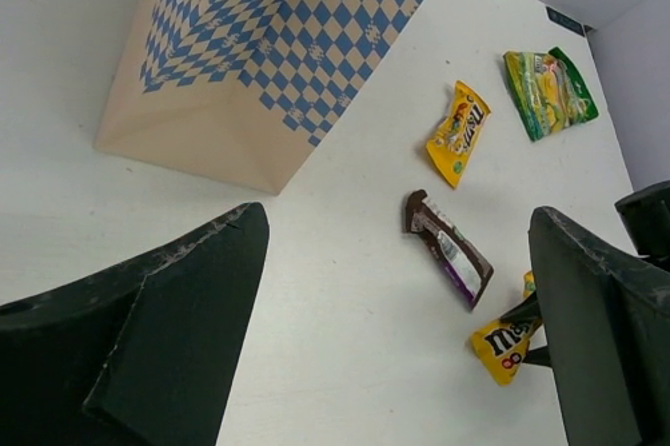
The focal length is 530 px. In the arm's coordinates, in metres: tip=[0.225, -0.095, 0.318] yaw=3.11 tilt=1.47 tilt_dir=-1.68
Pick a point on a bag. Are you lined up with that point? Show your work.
Bag: pixel (274, 6)
Going straight down, the gripper lands at: (130, 367)
Offset right in the picture ≈ -0.009 m (measured parallel to the ground, though from here the point appears right of the landing spot)
Offset up in the picture ≈ 0.188 m
Picture right, in the arm's axes = (cos(yaw), sin(yaw)) = (cos(3.11), sin(3.11)) = (-1.000, 0.032)
Picture up, in the arm's axes = (-sin(yaw), cos(yaw)) = (-0.032, -1.000)
Move = offset right × picture right + offset up × picture up = -0.009 × (-1.000, 0.032) + 0.188 × (-0.032, -1.000) = (0.003, -0.188) m
Target = tip + move = (0.225, -0.095) + (0.003, -0.188) = (0.228, -0.283) m
Length of the move = √(0.003² + (-0.188)²) = 0.188 m
Lined up (within 0.02 m)? 0.188 ≥ 0.02, so no
